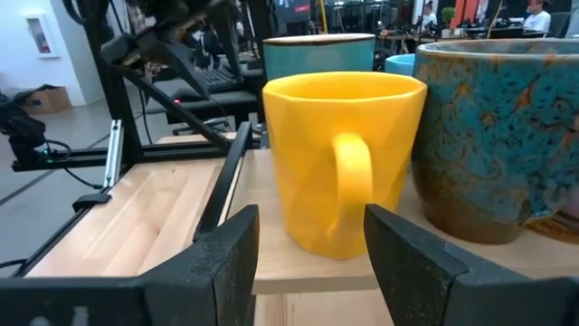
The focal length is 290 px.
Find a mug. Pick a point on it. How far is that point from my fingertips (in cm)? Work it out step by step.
Where the fingertips would meet: pixel (315, 214), depth ~ 10.9 cm
Mug: pixel (342, 116), depth ~ 13.5 cm
Ahead = object depth - fingertip depth = 13.5 - 10.9 = 2.6 cm
Right of the fingertips ~ 1.5 cm
Down from the fingertips ~ -4.0 cm
Distance = sqrt(ahead**2 + right**2 + down**2) = sqrt(2.6**2 + 1.5**2 + (-4.0)**2) = 5.0 cm
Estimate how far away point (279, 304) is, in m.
0.322
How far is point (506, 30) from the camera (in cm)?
344.7
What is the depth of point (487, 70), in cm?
12.9
